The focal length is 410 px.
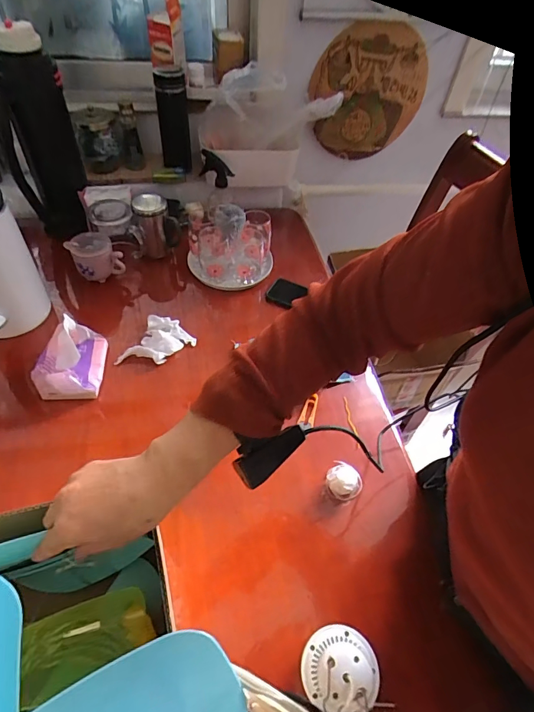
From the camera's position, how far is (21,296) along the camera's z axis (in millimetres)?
795

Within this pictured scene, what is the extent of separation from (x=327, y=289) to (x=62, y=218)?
78.9 cm

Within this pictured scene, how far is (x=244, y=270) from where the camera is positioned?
87.9 centimetres

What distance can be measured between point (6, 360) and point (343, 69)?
103.9cm

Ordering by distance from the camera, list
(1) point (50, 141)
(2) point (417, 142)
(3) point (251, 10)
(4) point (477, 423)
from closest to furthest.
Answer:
(4) point (477, 423), (1) point (50, 141), (3) point (251, 10), (2) point (417, 142)

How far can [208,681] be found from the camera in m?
0.309

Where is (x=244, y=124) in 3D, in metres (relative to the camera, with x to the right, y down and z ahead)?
(-0.050, -0.527, 0.944)

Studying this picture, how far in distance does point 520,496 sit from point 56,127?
104.8 centimetres

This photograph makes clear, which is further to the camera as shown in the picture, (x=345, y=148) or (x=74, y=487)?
(x=345, y=148)

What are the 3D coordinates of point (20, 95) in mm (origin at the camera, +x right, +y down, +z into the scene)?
(-465, -493, 782)

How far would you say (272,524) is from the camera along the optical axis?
1.936 ft

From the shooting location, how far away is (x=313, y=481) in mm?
636

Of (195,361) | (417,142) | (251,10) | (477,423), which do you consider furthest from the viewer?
(417,142)

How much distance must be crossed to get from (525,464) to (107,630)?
436 mm

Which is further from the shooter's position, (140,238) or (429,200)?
(429,200)

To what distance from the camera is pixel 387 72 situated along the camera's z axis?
1.061 metres

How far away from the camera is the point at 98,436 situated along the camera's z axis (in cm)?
66.6

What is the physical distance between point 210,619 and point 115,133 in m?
1.009

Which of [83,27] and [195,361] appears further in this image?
[83,27]

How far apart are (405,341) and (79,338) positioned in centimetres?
59.6

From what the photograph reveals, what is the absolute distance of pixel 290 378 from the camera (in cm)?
36.2

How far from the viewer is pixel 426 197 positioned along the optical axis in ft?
3.488

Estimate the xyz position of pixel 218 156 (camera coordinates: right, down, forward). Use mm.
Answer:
(-114, -466, 968)
